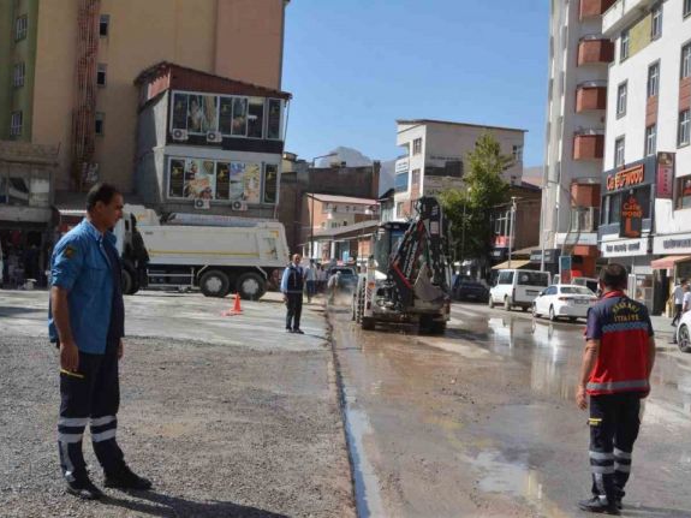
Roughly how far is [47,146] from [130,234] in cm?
1854

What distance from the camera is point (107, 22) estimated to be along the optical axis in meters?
52.8

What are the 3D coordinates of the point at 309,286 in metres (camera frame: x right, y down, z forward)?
(-1.61, 1.24, 38.43)

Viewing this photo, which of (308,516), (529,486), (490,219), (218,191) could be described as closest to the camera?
(308,516)

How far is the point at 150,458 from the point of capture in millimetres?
6457

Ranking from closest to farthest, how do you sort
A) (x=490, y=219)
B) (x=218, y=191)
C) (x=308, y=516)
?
1. (x=308, y=516)
2. (x=218, y=191)
3. (x=490, y=219)

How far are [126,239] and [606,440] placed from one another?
88.0 feet

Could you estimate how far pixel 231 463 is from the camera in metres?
6.54

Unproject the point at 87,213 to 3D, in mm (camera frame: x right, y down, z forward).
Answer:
(-1676, -296, 5597)

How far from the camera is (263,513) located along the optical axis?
5.37m

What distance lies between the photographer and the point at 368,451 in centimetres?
795

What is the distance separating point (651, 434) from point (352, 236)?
68.3 metres

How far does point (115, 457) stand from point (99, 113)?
163 feet

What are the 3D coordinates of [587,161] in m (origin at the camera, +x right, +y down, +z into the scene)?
(15.77, -6.36, 55.92)

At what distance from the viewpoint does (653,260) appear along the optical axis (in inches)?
1642

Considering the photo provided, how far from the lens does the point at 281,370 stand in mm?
12513

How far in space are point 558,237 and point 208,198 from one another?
23.6 m

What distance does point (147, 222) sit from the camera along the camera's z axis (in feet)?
113

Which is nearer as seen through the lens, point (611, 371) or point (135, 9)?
point (611, 371)

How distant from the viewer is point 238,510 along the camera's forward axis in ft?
17.6

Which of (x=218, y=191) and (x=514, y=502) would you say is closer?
(x=514, y=502)

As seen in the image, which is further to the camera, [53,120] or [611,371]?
[53,120]

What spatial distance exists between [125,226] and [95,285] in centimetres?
2649
